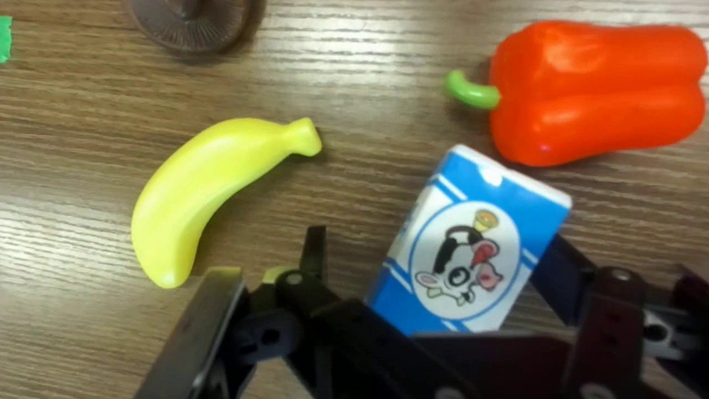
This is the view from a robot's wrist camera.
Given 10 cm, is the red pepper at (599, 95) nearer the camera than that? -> no
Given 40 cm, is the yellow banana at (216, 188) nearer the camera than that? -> yes
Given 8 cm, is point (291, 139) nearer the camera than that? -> no
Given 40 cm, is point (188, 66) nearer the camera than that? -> yes
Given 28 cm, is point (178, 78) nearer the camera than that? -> yes
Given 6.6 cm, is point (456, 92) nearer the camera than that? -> no
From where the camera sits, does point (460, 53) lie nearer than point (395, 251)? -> no
